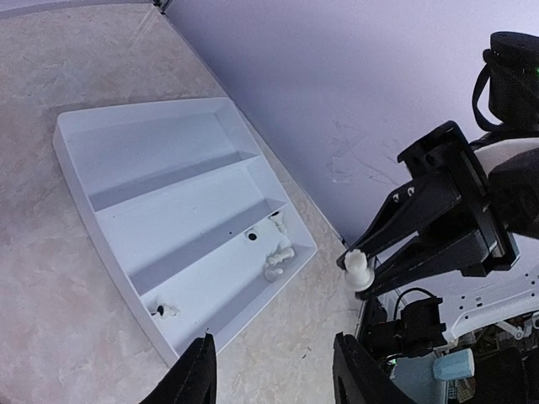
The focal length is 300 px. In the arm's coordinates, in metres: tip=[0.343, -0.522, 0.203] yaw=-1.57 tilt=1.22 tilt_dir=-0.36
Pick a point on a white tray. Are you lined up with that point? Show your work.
White tray: pixel (206, 194)
Spot straight below the gripper: (119, 360)
Offset right in the image ~ 0.068 m
Offset up in the image ~ 0.210 m
Image right, in the arm's axes = (cos(yaw), sin(yaw)) = (cos(-1.57), sin(-1.57)) = (0.001, -1.000)
Image up, in the arm's axes = (-sin(yaw), cos(yaw)) = (1.000, 0.001)
Move = offset right * image right + offset up * image up = 0.068 * (0.001, -1.000) + 0.210 * (1.000, 0.001) = (0.210, -0.068) m
New position = tip + move = (0.343, -0.522) + (0.210, -0.068) = (0.553, -0.590) m
Distance to move = sqrt(0.210**2 + (-0.068)**2) = 0.221 m
Lined up (within 0.02 m)? 0.221 >= 0.02, so no
